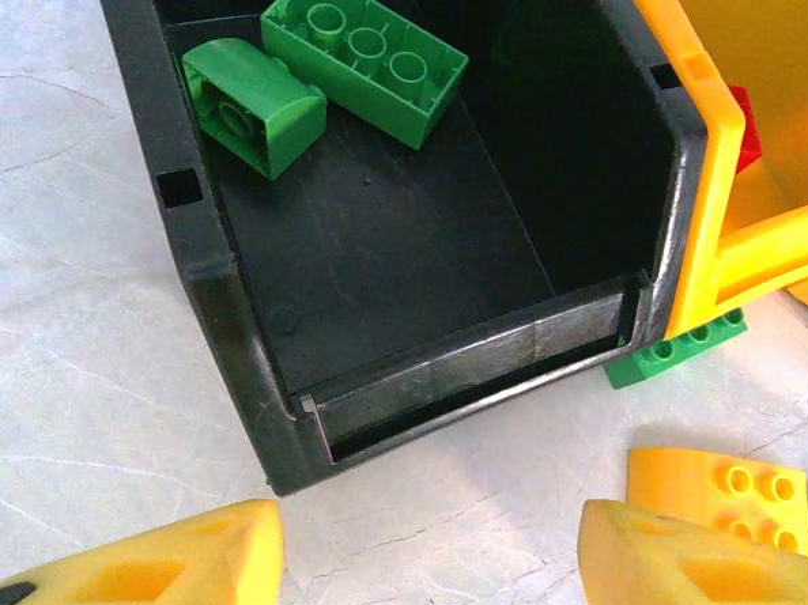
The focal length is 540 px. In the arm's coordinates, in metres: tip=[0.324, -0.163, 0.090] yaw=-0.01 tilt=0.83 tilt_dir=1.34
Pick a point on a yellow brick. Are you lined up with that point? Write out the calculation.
Yellow brick: pixel (721, 483)
Spot straight below the gripper: (374, 527)
Offset right in the picture ≈ 0.104 m
Offset up in the picture ≈ 0.011 m
Picture right, in the arm's axes = (cos(yaw), sin(yaw)) = (cos(-0.01), sin(-0.01)) = (1.000, -0.010)
Picture up, in the arm's axes = (-sin(yaw), cos(yaw)) = (0.010, 1.000)
Move = offset right × picture right + offset up × picture up = 0.104 × (1.000, -0.010) + 0.011 × (0.010, 1.000) = (0.104, 0.010) m
New position = tip + move = (0.324, -0.163) + (0.104, 0.010) = (0.428, -0.153) m
Distance to move = √(0.104² + 0.010²) = 0.104 m
Lined up (within 0.02 m)? 0.104 ≥ 0.02, so no
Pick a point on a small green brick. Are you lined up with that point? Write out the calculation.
Small green brick: pixel (676, 351)
Spot straight below the gripper: (374, 527)
Offset right in the picture ≈ 0.095 m
Offset up in the picture ≈ 0.054 m
Picture right, in the arm's axes = (cos(yaw), sin(yaw)) = (cos(-0.01), sin(-0.01)) = (1.000, -0.010)
Picture up, in the arm's axes = (-sin(yaw), cos(yaw)) = (0.010, 1.000)
Move = offset right × picture right + offset up × picture up = 0.095 × (1.000, -0.010) + 0.054 × (0.010, 1.000) = (0.096, 0.053) m
New position = tip + move = (0.324, -0.163) + (0.096, 0.053) = (0.420, -0.110) m
Distance to move = √(0.096² + 0.053²) = 0.110 m
Lined up (within 0.02 m)? 0.110 ≥ 0.02, so no
